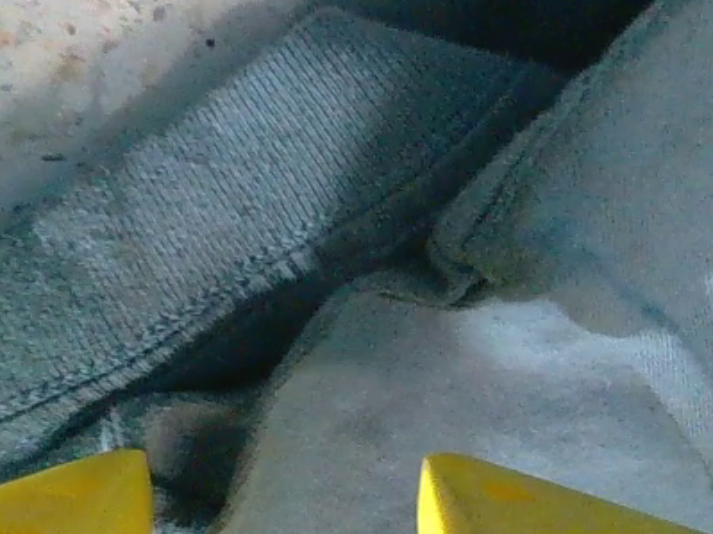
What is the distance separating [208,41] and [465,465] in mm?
66

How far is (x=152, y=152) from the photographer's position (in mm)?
91

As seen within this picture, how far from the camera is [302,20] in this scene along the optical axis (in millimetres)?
100

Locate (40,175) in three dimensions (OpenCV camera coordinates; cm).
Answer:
(-4.4, -1.3, 9.1)

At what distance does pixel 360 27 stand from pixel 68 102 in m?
0.041

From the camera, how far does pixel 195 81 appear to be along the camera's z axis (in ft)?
0.316

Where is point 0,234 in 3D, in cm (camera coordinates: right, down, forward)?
(-4.9, -0.4, 9.1)

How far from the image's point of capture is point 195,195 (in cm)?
9.3

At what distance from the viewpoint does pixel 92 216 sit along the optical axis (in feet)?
0.293

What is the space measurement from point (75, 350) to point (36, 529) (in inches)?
1.11

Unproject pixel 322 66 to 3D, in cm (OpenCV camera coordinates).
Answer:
(-0.5, -2.7, 9.2)

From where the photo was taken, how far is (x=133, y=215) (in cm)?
9.1

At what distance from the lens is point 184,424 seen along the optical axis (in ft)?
0.328

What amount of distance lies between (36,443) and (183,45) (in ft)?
0.195

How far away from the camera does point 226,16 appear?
0.312 feet

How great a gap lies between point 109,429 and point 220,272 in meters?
0.027

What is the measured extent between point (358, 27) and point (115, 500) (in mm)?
67

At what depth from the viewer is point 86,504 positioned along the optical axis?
73 millimetres
